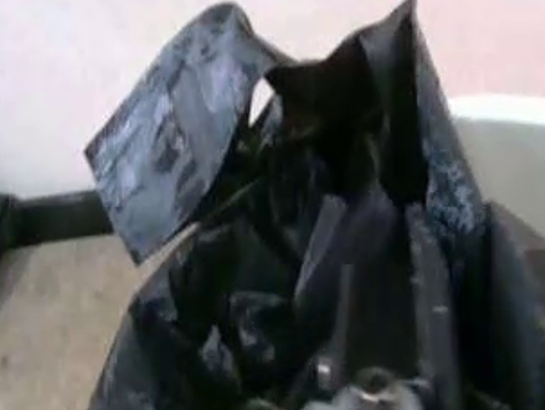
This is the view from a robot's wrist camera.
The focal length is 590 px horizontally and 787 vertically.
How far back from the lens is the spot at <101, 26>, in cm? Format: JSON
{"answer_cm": 58.8}
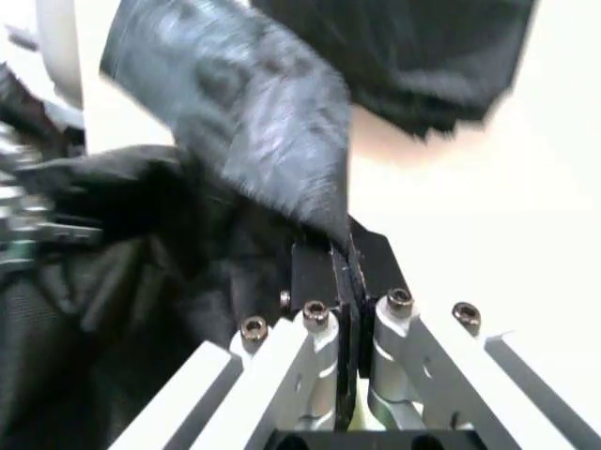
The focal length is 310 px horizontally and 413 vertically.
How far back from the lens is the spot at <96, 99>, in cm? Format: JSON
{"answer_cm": 63.3}
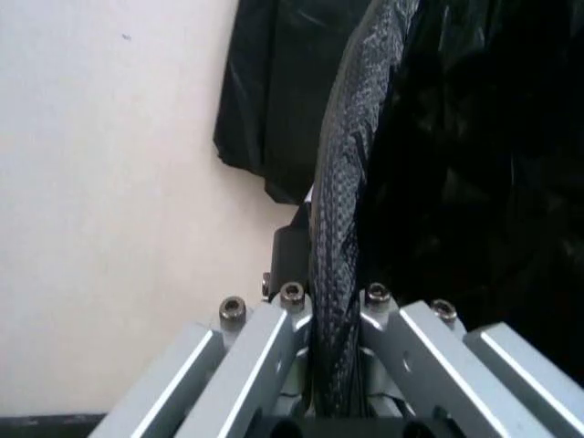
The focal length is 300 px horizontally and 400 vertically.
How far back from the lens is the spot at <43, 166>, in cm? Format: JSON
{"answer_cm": 35.3}
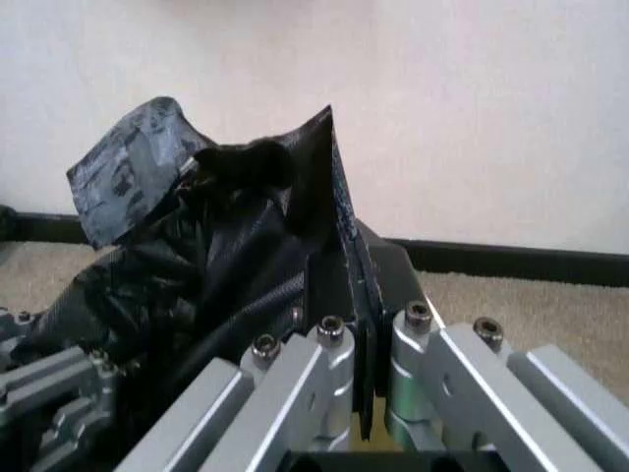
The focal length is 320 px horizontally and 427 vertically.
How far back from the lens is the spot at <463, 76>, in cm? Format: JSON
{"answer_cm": 39.8}
